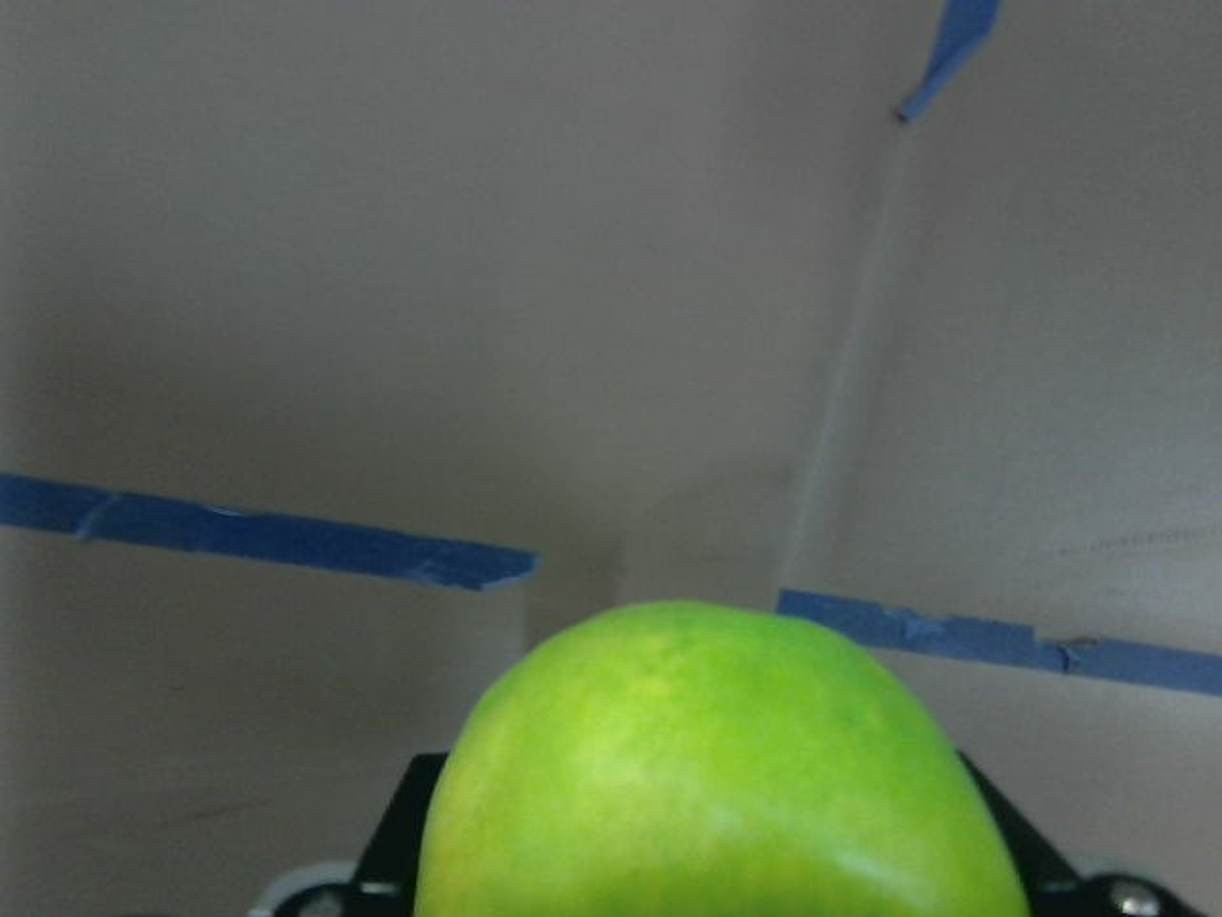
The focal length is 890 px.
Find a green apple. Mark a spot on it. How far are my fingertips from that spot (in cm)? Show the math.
Where the fingertips would meet: pixel (684, 779), depth ≈ 16.0 cm
Green apple: pixel (684, 759), depth ≈ 12.7 cm
Ahead = object depth − fingertip depth = 12.7 − 16.0 = -3.3 cm
Right of the fingertips ≈ -0.3 cm
Down from the fingertips ≈ -1.5 cm
Distance = √(ahead² + right² + down²) = √((-3.3)² + (-0.3)² + (-1.5)²) = 3.6 cm
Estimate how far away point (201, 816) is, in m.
0.182
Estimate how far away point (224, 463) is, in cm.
16.4
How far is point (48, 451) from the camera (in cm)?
16.0
